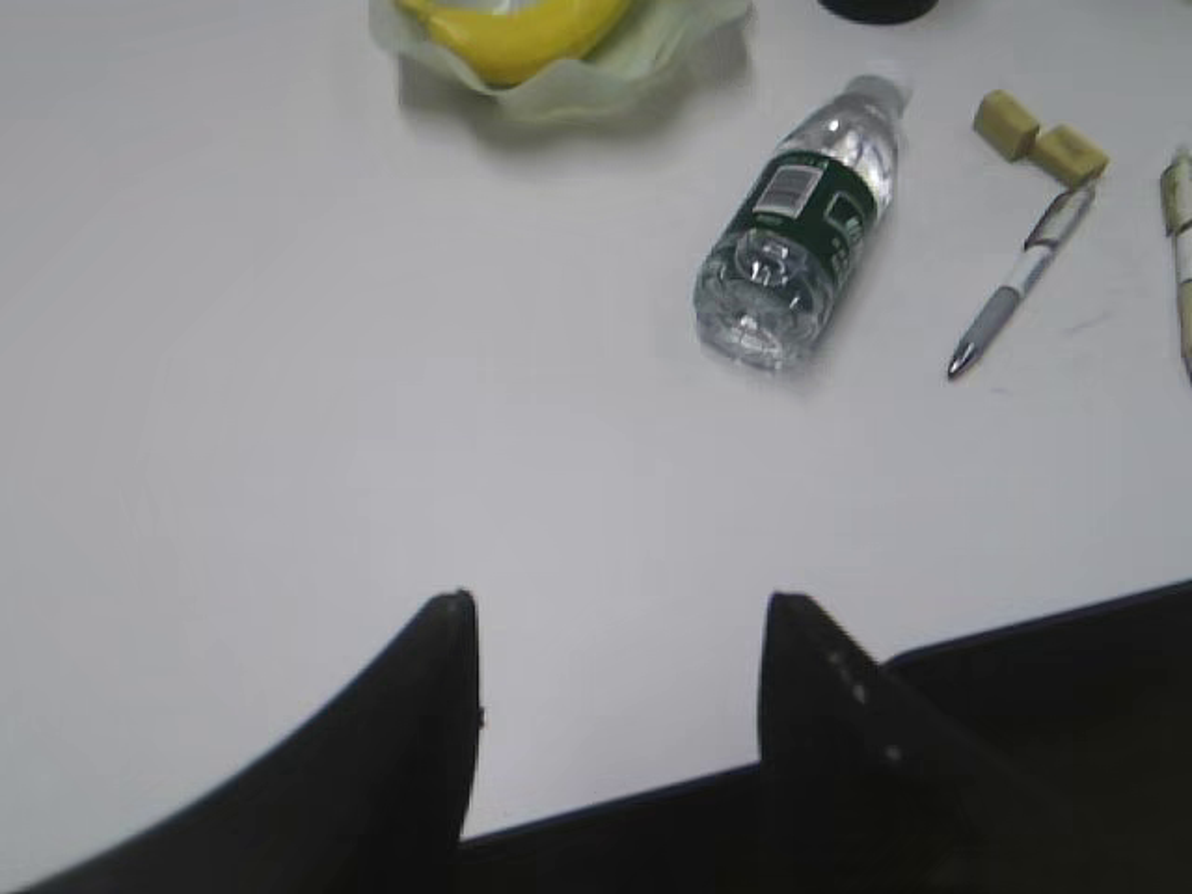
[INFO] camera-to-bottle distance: 37.9 centimetres
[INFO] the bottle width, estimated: 5.7 centimetres
